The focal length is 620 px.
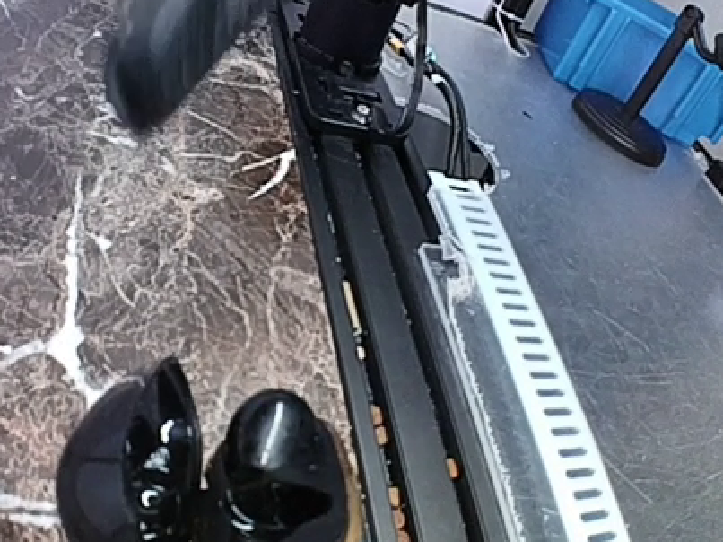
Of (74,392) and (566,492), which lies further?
(566,492)

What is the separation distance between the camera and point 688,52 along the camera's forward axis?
572 millimetres

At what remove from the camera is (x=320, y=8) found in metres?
0.408

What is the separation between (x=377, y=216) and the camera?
0.342 metres

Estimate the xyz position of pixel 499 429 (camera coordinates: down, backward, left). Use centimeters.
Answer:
(7.0, -26.4, -6.2)

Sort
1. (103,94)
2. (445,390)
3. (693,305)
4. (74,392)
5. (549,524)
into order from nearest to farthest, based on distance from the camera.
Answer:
(74,392) < (549,524) < (445,390) < (103,94) < (693,305)

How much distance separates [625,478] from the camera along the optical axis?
10.69 inches

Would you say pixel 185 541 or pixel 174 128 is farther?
pixel 174 128

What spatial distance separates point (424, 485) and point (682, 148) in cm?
59.9

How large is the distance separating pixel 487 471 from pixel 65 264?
0.198 metres

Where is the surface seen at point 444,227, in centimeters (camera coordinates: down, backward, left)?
(-2.5, -35.1, -4.7)

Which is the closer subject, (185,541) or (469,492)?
(185,541)

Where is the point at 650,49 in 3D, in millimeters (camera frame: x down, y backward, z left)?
(-230, -578, -312)

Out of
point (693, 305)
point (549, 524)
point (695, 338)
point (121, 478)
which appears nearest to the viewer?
point (121, 478)

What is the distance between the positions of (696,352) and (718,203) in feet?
0.953

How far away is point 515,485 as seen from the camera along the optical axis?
24.6 cm

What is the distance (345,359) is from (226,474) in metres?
0.187

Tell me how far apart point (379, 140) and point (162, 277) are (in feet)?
0.621

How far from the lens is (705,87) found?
0.601 meters

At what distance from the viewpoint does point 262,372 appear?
241 mm

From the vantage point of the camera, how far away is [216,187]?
0.305 metres

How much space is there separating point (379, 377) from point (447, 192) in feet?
0.497

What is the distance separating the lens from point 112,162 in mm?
290
